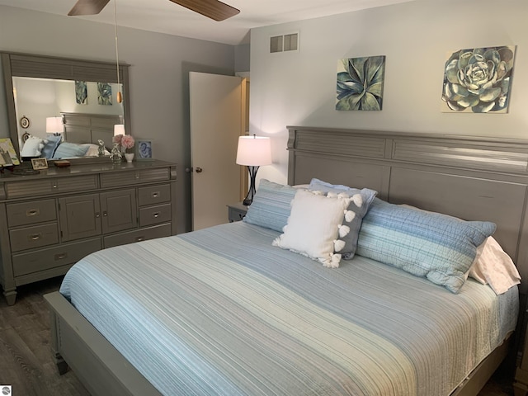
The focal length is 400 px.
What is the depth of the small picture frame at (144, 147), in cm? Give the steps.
Opposite edges: (144, 139), (144, 159)
Actual size ≈ 20.9 cm
Size in pixels = 159 − 139 = 20 px
Distance from the camera = focal length × actual size / size in pixels = 400 × 20.9 / 20 = 418.0 cm
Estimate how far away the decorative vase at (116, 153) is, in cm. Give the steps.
Opposite edges: (117, 143), (114, 163)
Actual size ≈ 20.3 cm
Size in pixels = √((117 − 114)² + (163 − 143)²) = 20 px
Distance from the camera = focal length × actual size / size in pixels = 400 × 20.3 / 20 = 406.0 cm
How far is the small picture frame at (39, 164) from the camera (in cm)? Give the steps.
Opposite edges: (31, 164), (48, 164)
Actual size ≈ 14.1 cm
Size in pixels = 48 − 31 = 17 px
Distance from the camera = focal length × actual size / size in pixels = 400 × 14.1 / 17 = 331.8 cm
